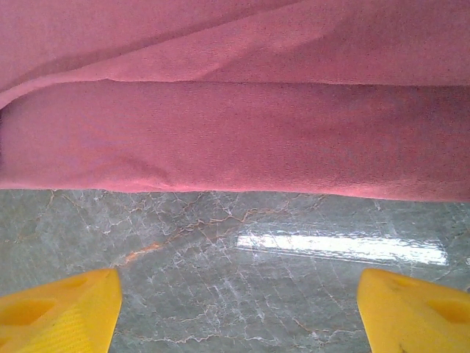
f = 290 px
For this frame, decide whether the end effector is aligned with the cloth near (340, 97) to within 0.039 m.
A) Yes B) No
B) No

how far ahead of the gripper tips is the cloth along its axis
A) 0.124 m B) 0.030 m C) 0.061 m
C) 0.061 m

